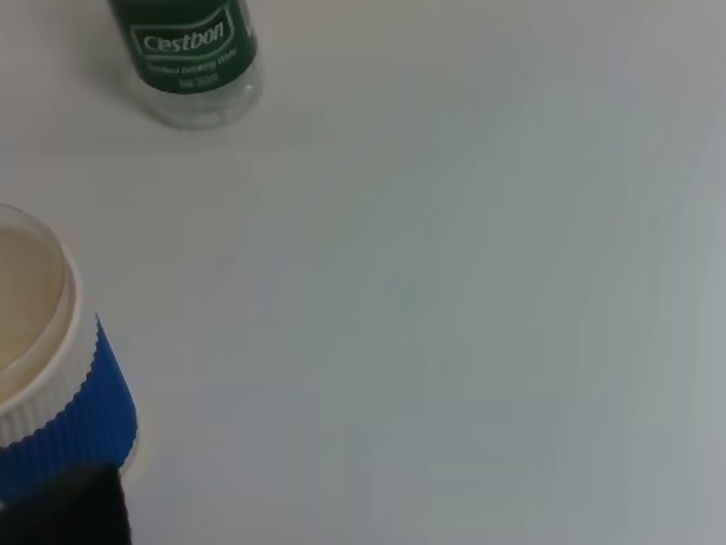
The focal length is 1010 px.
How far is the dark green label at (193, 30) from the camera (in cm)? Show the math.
Physical span ≈ 5.0 cm
Opposite edges: (130, 49), (246, 15)
Span in pixels = √((246 - 130)² + (49 - 15)²) = 121 px
Distance = focal length · physical span / span in pixels = 1010 · 5.0 / 121 = 41.7 cm
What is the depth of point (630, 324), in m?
0.403
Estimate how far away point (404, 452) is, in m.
0.360
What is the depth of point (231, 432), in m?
0.360
